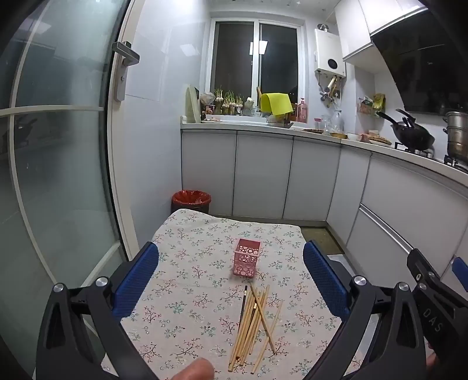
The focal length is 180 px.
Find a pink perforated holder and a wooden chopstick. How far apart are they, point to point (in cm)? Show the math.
Pink perforated holder: at (239, 267), depth ~ 51.3 cm
Wooden chopstick: at (273, 324), depth ~ 35.0 cm
Gap across the image ~ 12.7 cm
Depth gap = 51.3 - 35.0 = 16.3 cm
Total distance = sqrt(gap across the image**2 + depth gap**2) = sqrt(12.7**2 + 16.3**2) = 20.7 cm
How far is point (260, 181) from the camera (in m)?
1.280
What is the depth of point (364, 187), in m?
0.856
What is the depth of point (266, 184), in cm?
128.4
